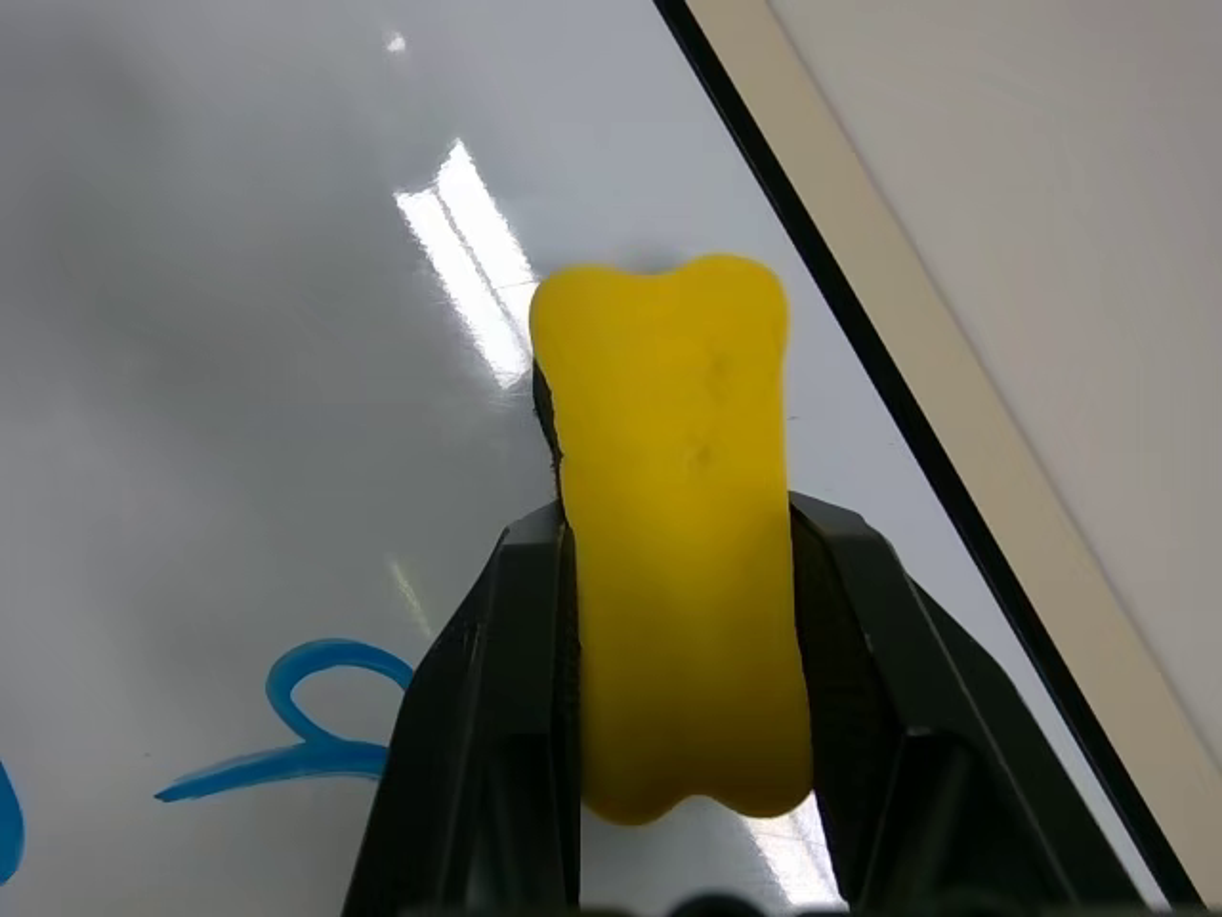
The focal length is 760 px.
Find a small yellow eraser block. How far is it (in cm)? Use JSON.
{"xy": [659, 363], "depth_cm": 9.2}
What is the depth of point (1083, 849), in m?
0.056
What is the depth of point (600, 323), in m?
0.092
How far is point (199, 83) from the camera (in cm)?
11.7
